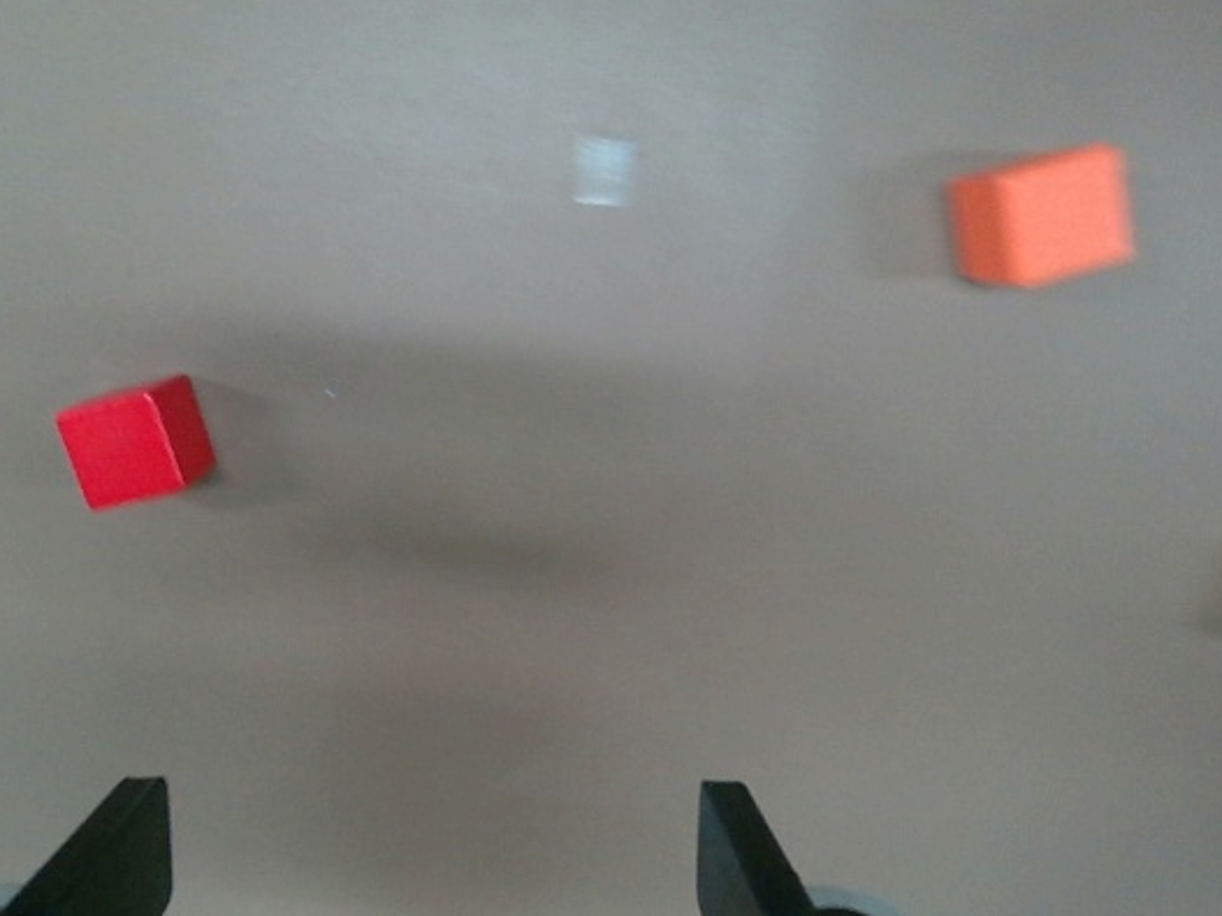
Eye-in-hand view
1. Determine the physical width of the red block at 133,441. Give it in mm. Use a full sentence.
In reality, the red block at 133,441 is 63 mm wide.
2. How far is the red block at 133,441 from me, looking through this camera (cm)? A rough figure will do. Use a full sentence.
The red block at 133,441 is at a depth of 41 cm.
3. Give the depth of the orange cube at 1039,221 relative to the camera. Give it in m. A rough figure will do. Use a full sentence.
The orange cube at 1039,221 appears at a camera distance of 0.38 m.
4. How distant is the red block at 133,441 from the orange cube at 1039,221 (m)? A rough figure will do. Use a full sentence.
The Euclidean distance from the orange cube at 1039,221 to the red block at 133,441 measures 0.41 m.
